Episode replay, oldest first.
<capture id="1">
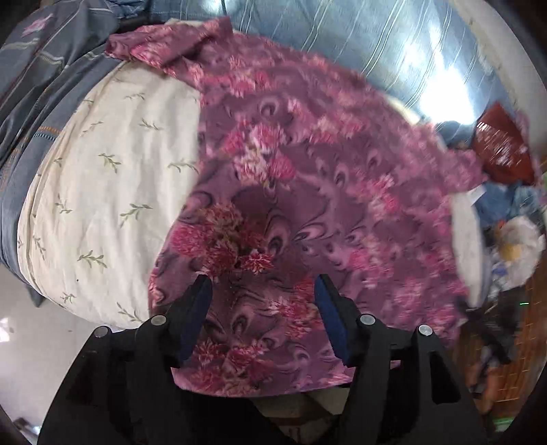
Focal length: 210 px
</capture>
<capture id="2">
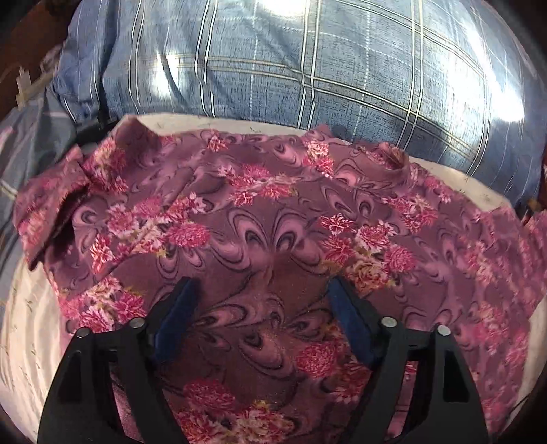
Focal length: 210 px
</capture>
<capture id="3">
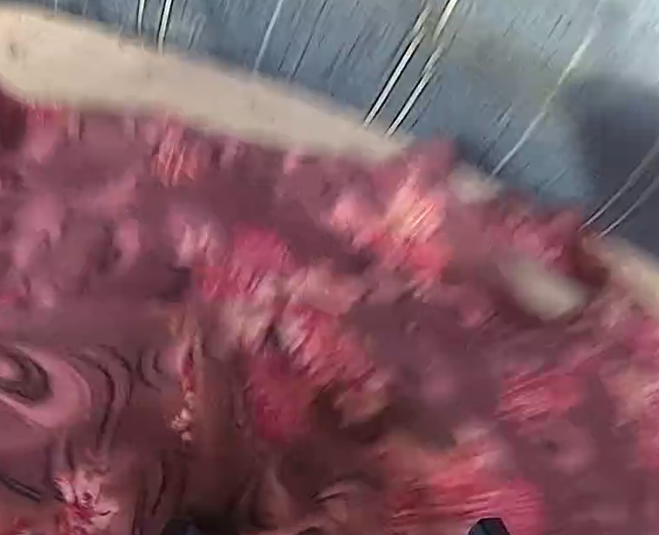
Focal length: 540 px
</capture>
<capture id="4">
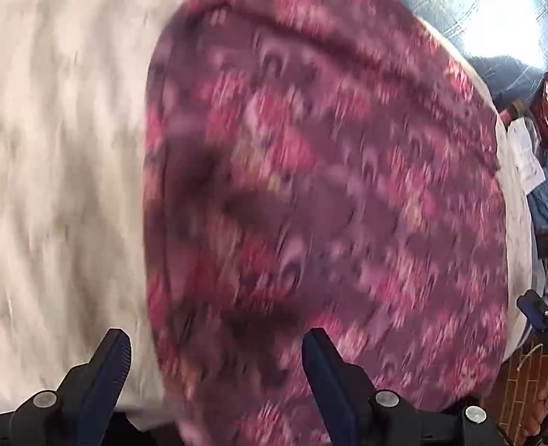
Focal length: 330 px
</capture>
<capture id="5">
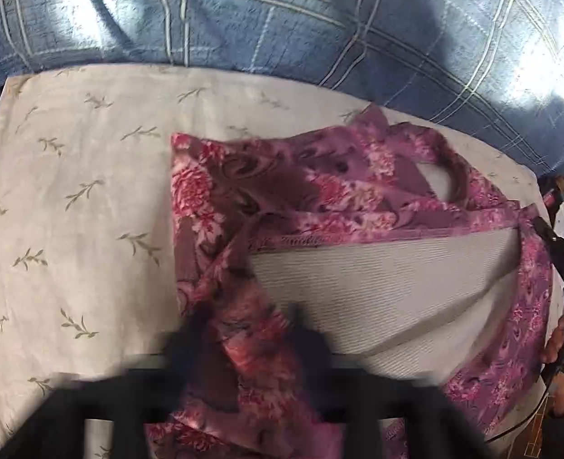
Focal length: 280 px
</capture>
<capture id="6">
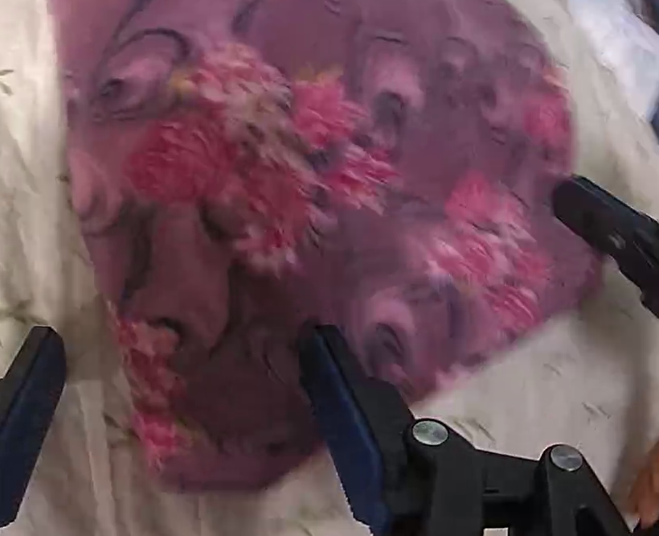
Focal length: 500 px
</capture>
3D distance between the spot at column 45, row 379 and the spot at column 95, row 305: 2.9 centimeters
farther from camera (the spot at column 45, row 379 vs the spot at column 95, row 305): The spot at column 95, row 305
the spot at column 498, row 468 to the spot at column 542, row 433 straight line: 13.0 centimeters
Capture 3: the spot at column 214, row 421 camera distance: 14.4 centimeters
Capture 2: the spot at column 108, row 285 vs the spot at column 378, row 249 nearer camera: The spot at column 108, row 285
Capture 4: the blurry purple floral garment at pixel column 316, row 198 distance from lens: 16.8 centimeters
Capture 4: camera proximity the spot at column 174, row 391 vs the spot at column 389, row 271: The spot at column 174, row 391
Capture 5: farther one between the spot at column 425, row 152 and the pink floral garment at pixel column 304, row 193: The spot at column 425, row 152
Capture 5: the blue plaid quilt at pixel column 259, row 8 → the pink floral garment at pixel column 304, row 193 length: 13.0 centimeters
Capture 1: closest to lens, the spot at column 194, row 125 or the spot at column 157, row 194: The spot at column 157, row 194
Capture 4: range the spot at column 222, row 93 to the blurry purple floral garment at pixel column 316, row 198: 7.1 centimeters
